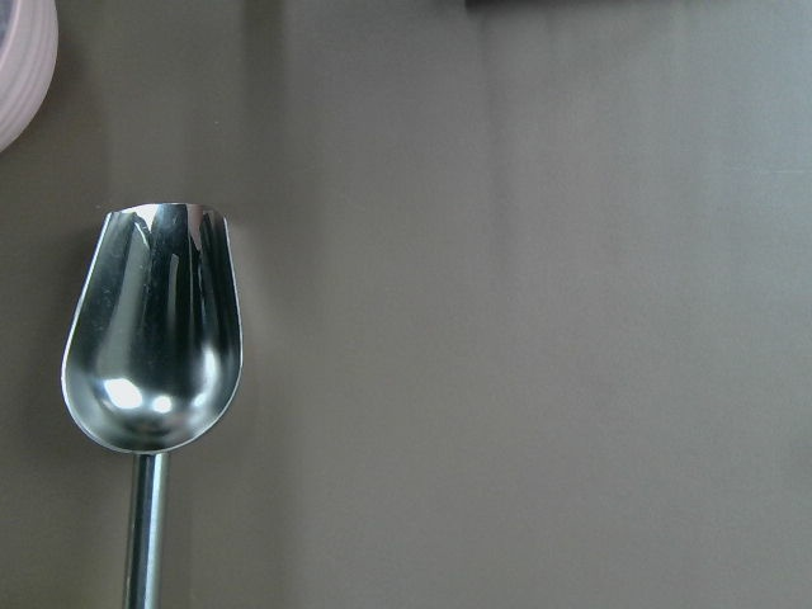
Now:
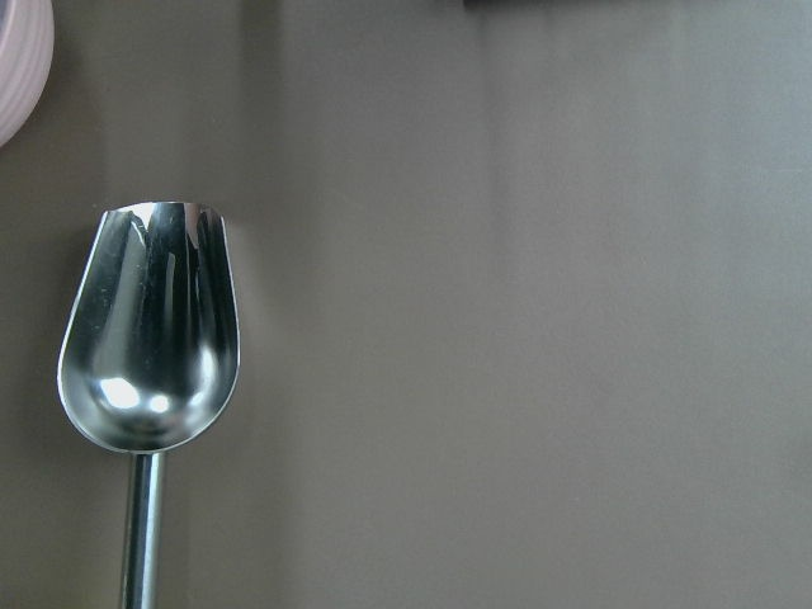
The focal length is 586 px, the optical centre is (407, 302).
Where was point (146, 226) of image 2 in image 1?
[149, 227]
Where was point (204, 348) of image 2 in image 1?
[207, 349]
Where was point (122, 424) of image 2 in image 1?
[125, 424]
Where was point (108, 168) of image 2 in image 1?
[111, 169]
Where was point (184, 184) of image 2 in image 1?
[187, 185]
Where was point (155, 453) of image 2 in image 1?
[158, 453]
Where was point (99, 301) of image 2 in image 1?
[103, 302]
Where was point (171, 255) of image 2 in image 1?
[175, 256]
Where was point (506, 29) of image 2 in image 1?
[508, 31]
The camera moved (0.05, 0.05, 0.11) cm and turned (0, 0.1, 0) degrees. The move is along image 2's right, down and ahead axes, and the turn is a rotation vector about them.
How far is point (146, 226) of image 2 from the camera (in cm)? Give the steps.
Same point in image 1: (149, 227)
Lens distortion: small
With the camera's turn undone = (149, 227) rotated by (0, -0.1, 0) degrees = (148, 227)
Parallax in x = 148 - 146 = 2 px, too small to triangulate
Depth ≈ 35.1 cm
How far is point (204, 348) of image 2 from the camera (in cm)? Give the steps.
Same point in image 1: (207, 349)
Lens distortion: small
With the camera's turn undone = (207, 349) rotated by (0, -0.1, 0) degrees = (206, 349)
Parallax in x = 206 - 204 = 2 px, too small to triangulate
Depth ≈ 34.4 cm
